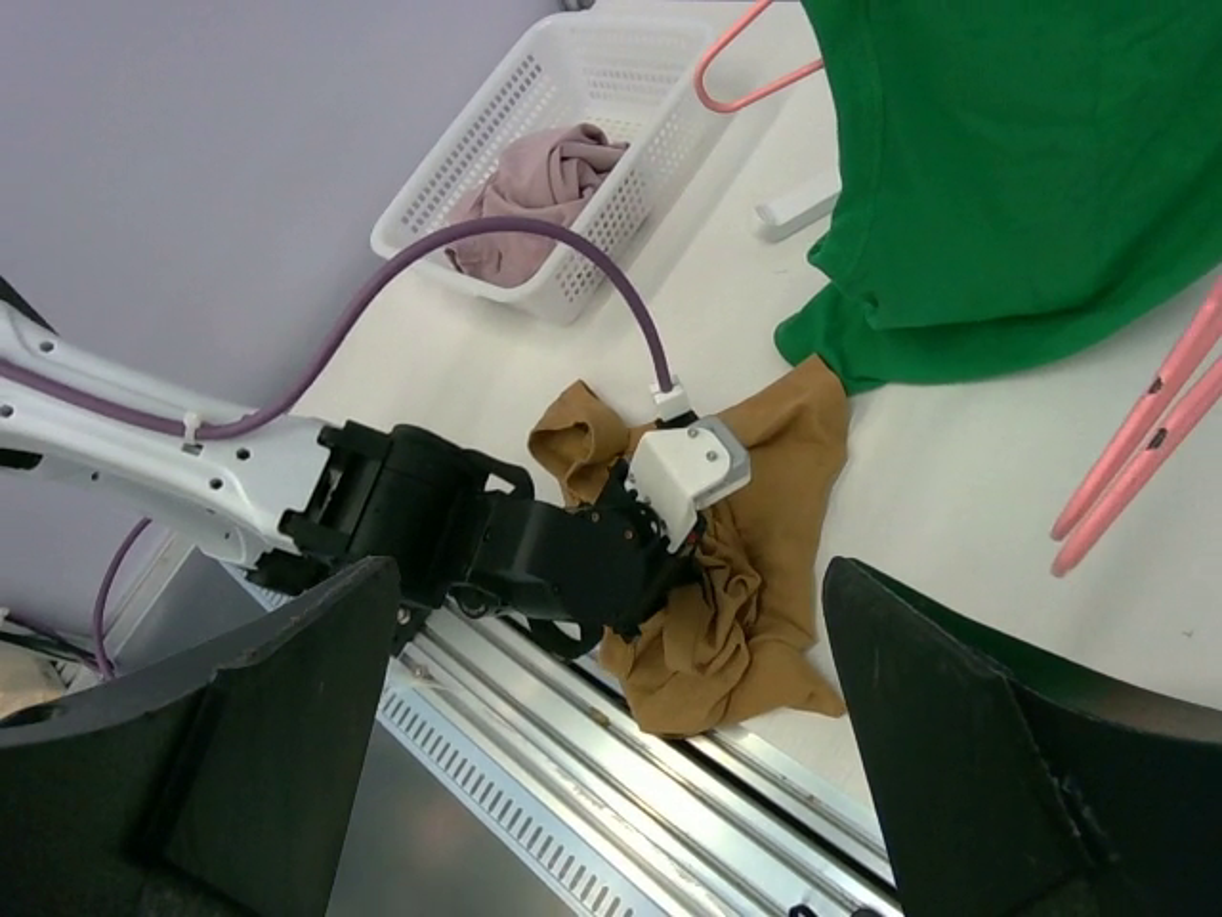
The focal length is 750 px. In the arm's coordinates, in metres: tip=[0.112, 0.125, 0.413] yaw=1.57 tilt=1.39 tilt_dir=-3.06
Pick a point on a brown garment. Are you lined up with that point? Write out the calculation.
Brown garment: at (718, 658)
Where the gripper would land if lowered vertically: (879, 776)
Offset right in the image: about -0.083 m
Offset up in the image: about 0.072 m
Image right, in the arm's axes = (cos(yaw), sin(yaw)) = (cos(1.57), sin(1.57)) = (0.001, 1.000)
Image up, in the arm's axes = (-sin(yaw), cos(yaw)) = (-1.000, 0.001)
Move = offset right * image right + offset up * image up = -0.083 * (0.001, 1.000) + 0.072 * (-1.000, 0.001) = (-0.072, -0.083) m
Target = tip + move = (0.112, 0.125) + (-0.072, -0.083) = (0.040, 0.042) m
Distance to move = sqrt((-0.072)^2 + (-0.083)^2) = 0.110 m
Lined up (within 0.02 m)? 0.110 >= 0.02, so no
